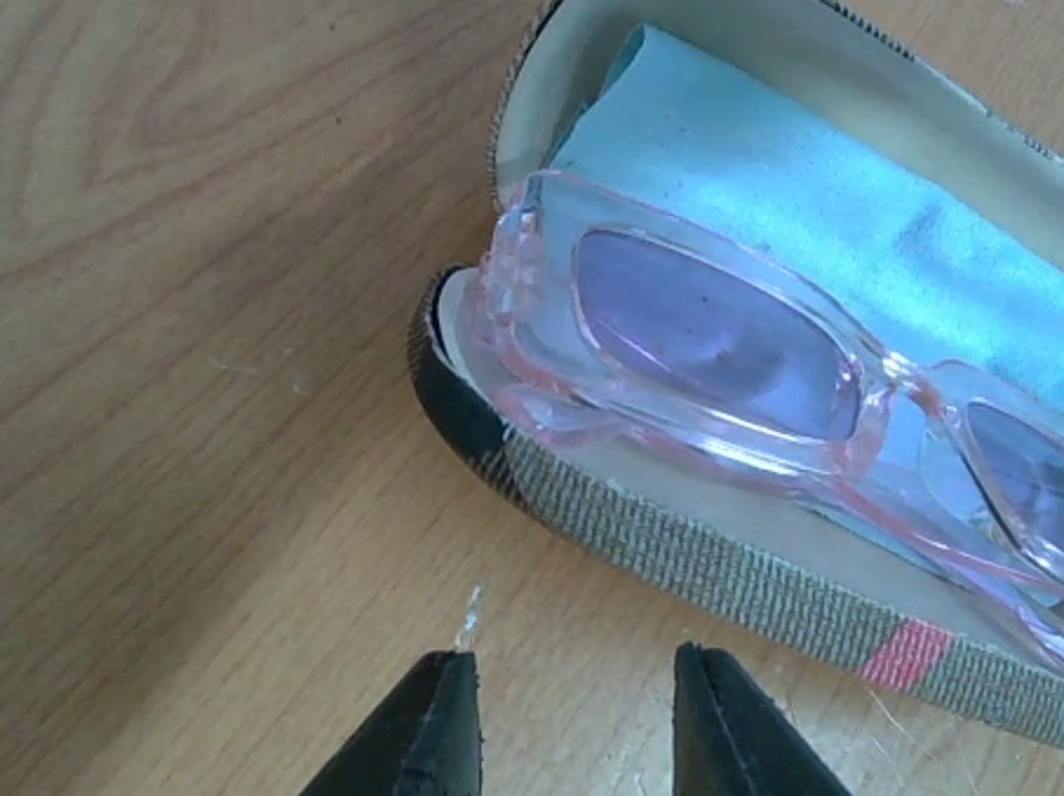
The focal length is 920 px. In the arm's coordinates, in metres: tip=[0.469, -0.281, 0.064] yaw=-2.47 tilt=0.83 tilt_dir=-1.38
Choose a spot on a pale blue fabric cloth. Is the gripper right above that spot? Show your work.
Pale blue fabric cloth: at (682, 132)
Spot straight below the gripper: (425, 686)
Gap right in the image ~ 0.031 m
Gap up in the image ~ 0.086 m
Image right, in the arm's axes = (cos(yaw), sin(yaw)) = (cos(-2.47), sin(-2.47)) = (-0.783, -0.622)
Image up, in the arm's axes = (-sin(yaw), cos(yaw)) = (0.622, -0.783)
Move = gap right * image right + gap up * image up = 0.031 * (-0.783, -0.622) + 0.086 * (0.622, -0.783) = (0.029, -0.087) m
New position = tip + move = (0.469, -0.281) + (0.029, -0.087) = (0.498, -0.368) m
Length of the move = sqrt(0.029**2 + (-0.087)**2) = 0.092 m
Lined up (within 0.02 m)? 0.092 >= 0.02, so no
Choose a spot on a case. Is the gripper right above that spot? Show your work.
Case: at (750, 557)
Spot straight below the gripper: (425, 686)
Gap right in the image ~ 0.023 m
Gap up in the image ~ 0.016 m
Image right, in the arm's axes = (cos(yaw), sin(yaw)) = (cos(-2.47), sin(-2.47)) = (-0.783, -0.622)
Image up, in the arm's axes = (-sin(yaw), cos(yaw)) = (0.622, -0.783)
Move = gap right * image right + gap up * image up = 0.023 * (-0.783, -0.622) + 0.016 * (0.622, -0.783) = (-0.008, -0.027) m
New position = tip + move = (0.469, -0.281) + (-0.008, -0.027) = (0.461, -0.308) m
Length of the move = sqrt((-0.008)**2 + (-0.027)**2) = 0.028 m
Lined up (within 0.02 m)? 0.028 >= 0.02, so no
